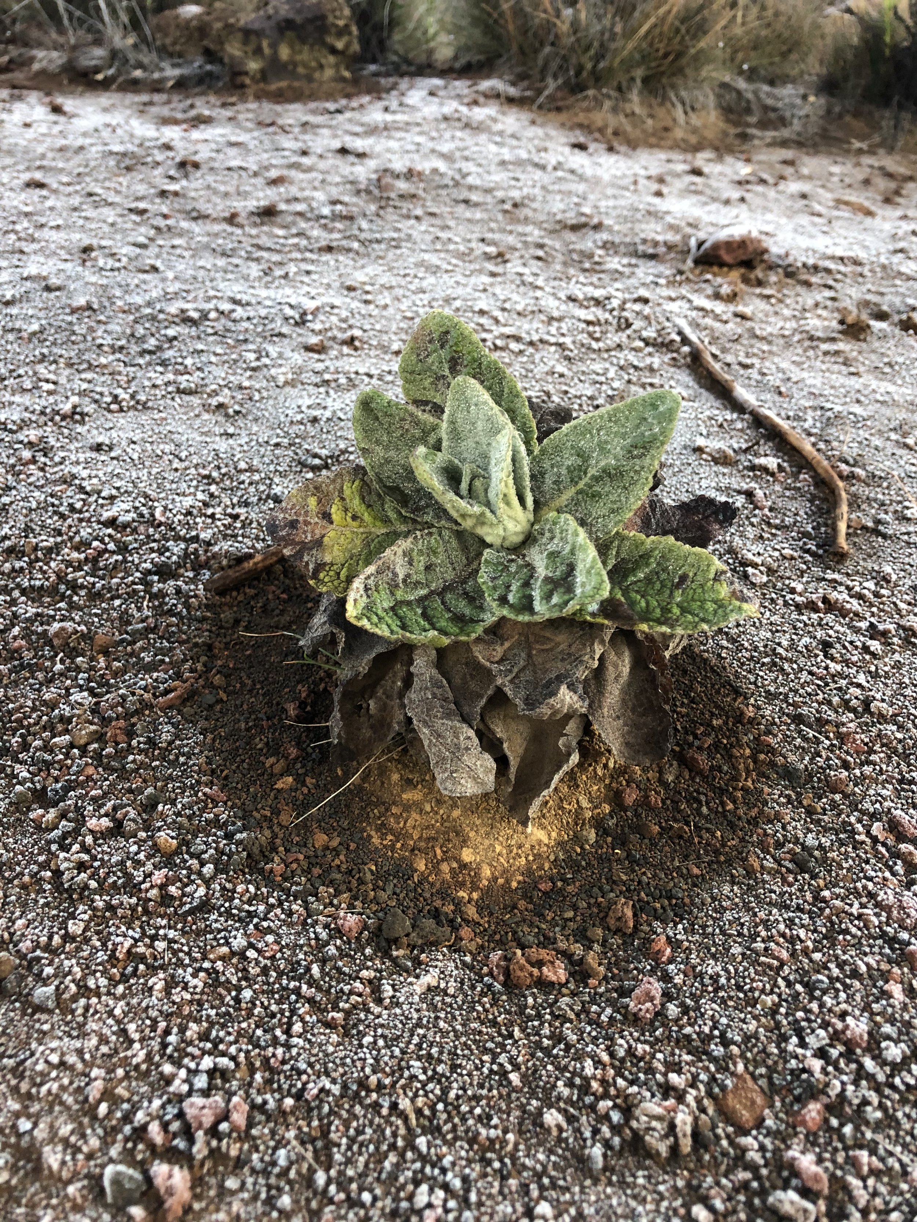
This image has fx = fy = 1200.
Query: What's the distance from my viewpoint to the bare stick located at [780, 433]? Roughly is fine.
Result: 0.94 m
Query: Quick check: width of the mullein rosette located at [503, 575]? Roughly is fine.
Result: 0.23 m
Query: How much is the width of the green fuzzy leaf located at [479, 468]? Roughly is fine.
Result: 0.05 m
